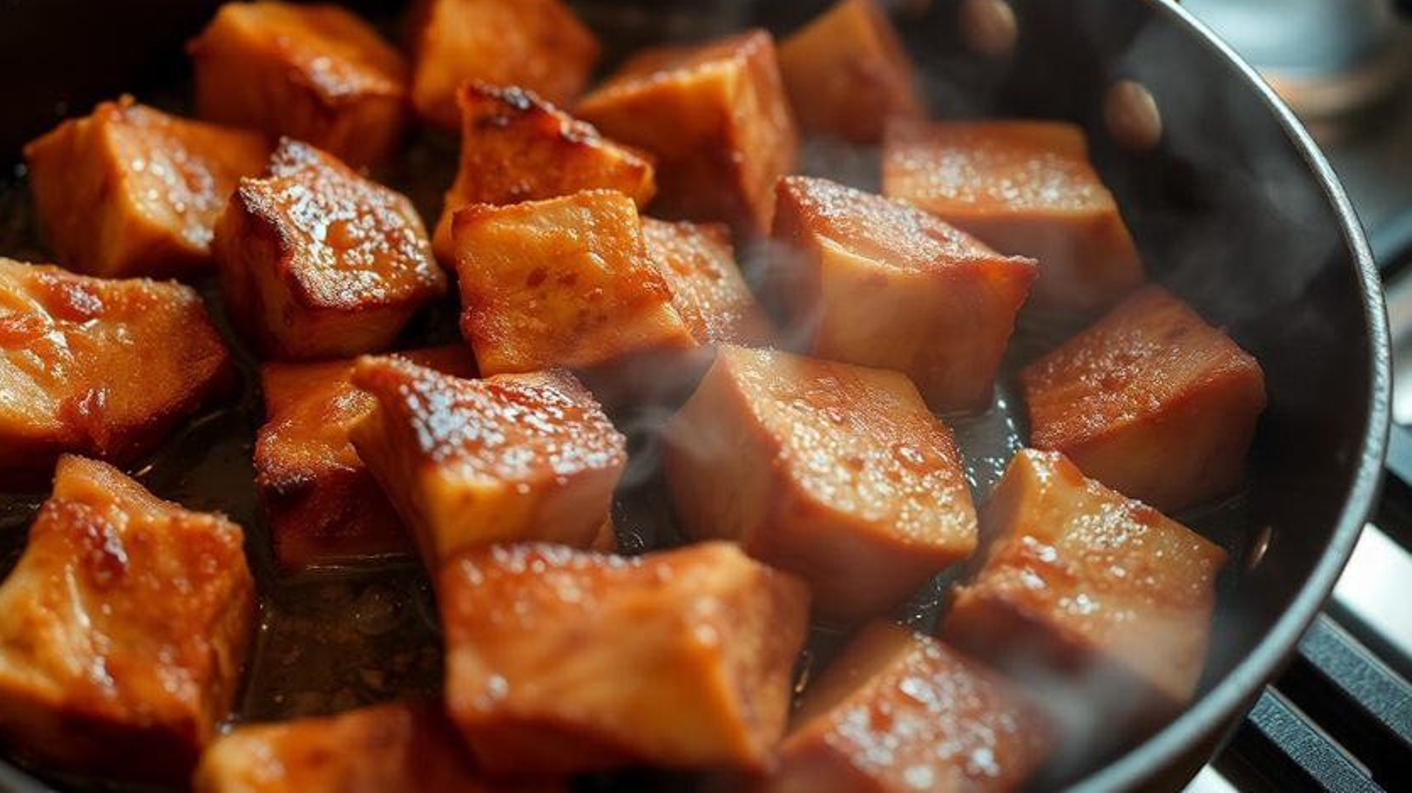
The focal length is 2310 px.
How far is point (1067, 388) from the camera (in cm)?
39.5
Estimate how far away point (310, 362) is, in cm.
38.8
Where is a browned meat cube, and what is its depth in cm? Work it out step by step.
Pixel: (618, 656)
Edges: (445, 660), (795, 660)
Apparent size = 795 - 445 = 350 px
Physical size ≈ 4.7 cm
Depth = focal length · physical size / apparent size = 2310 · 4.7 / 350 = 31.0 cm
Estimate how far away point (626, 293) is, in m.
0.37
